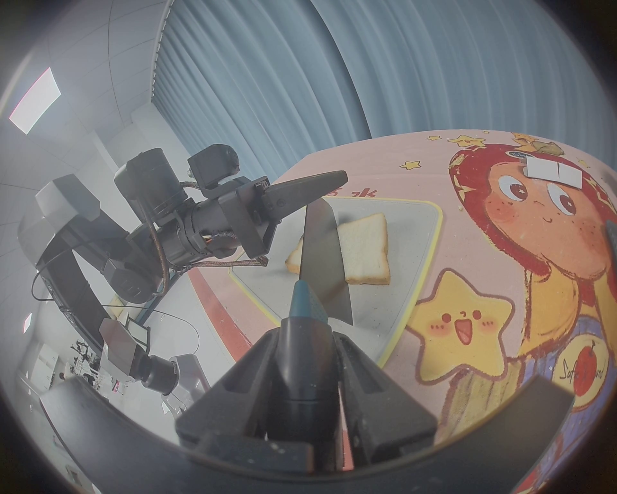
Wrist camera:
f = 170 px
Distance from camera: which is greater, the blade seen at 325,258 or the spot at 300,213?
The spot at 300,213
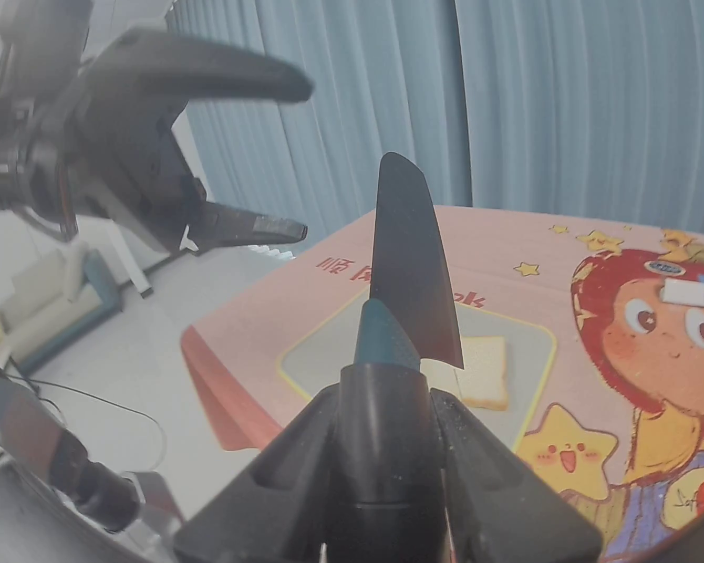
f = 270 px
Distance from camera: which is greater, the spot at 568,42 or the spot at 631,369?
The spot at 568,42
